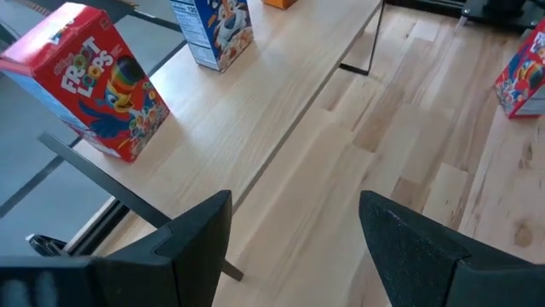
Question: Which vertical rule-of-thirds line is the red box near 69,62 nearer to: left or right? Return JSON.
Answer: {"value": "left"}

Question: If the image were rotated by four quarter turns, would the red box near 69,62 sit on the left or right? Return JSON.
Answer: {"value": "left"}

